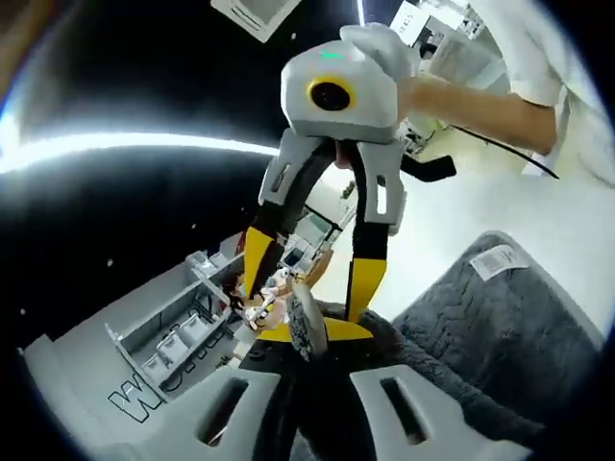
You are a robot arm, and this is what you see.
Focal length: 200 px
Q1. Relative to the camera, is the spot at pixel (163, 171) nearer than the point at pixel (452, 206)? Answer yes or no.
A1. no

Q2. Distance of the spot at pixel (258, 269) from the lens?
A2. 14.2cm

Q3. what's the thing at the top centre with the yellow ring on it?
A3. It's a white hand-held gripper device with a dark round spot inside the yellow ring and yellow-tipped jaws.

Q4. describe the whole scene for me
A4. A wrist or hand-held camera looks past its own gripper jaws towards another white gripper with yellow tips, with someone's arm near it. Dark grey fabric lies over a pale surface on the right, and white shelving and large lettering are visible in the background on the left. The upper left is mostly black with a bright strip of light across it.

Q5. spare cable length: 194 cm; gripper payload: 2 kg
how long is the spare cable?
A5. 194 cm

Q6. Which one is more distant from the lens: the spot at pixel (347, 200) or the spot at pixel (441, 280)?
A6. the spot at pixel (347, 200)

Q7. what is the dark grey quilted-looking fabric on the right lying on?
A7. a pale white surface

